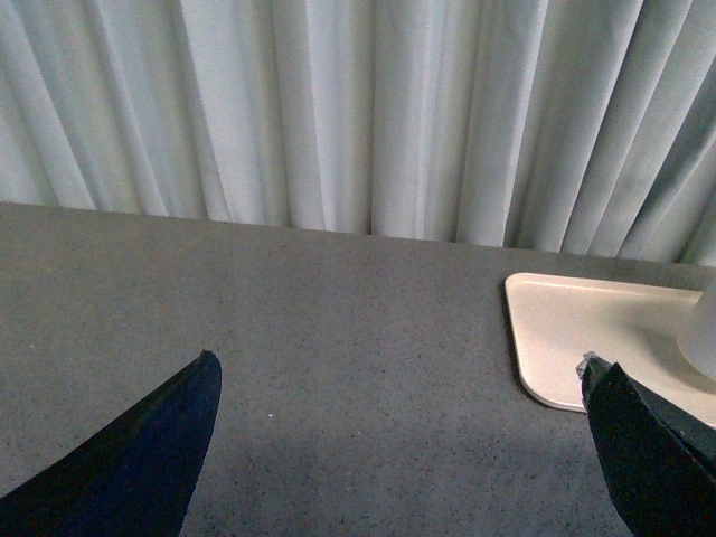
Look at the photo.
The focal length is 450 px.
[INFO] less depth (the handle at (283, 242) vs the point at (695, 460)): Handle not found
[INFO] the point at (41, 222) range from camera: 28.5 in
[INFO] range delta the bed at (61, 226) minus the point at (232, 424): Bed not found
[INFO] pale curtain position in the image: (337, 112)
